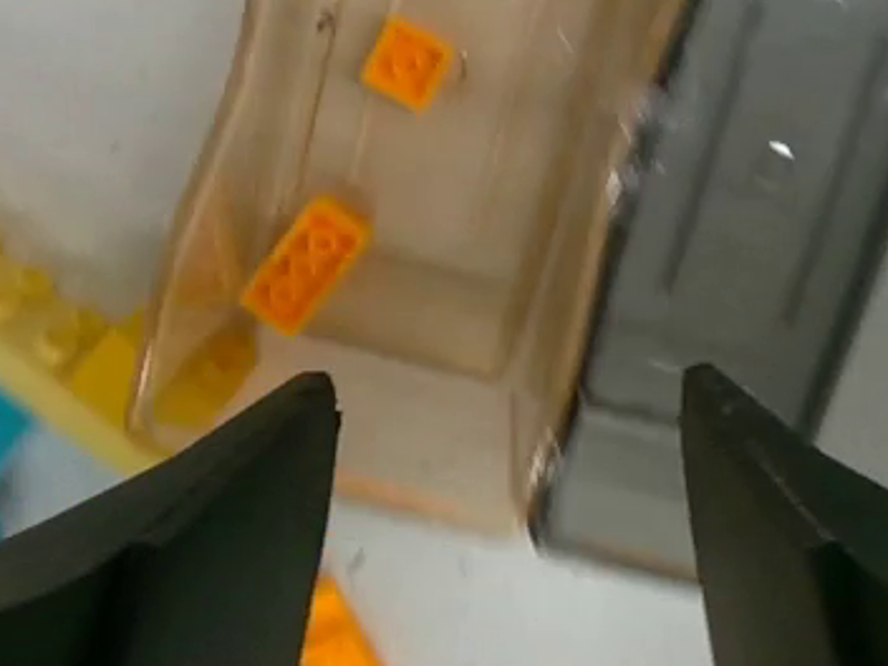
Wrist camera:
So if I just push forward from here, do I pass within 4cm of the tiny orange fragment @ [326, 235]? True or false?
False
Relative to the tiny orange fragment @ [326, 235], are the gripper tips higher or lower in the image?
Lower
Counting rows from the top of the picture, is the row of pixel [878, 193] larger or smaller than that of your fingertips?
Smaller
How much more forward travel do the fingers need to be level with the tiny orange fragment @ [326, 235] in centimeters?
Around 7.6cm
